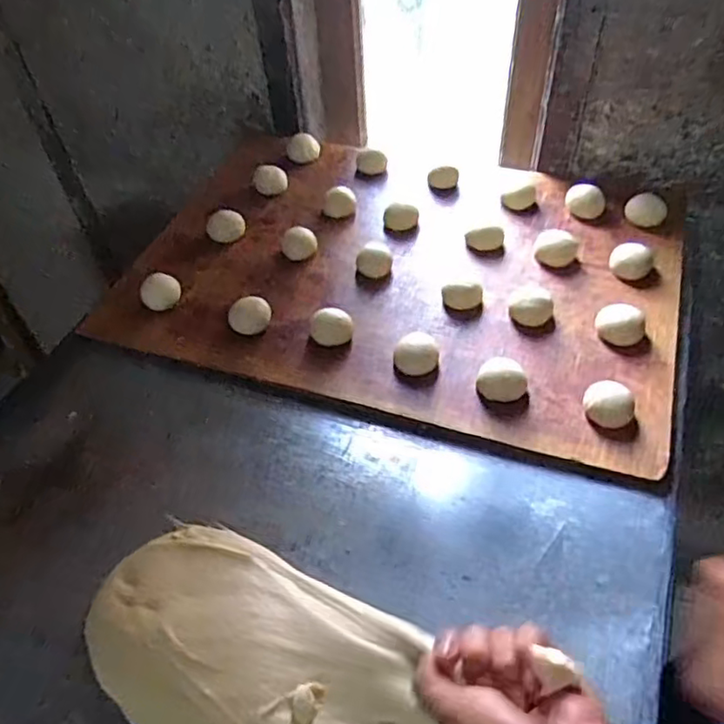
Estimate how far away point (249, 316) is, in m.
0.65
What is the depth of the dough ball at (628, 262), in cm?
67.3
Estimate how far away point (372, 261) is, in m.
0.69
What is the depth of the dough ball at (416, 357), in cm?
61.0
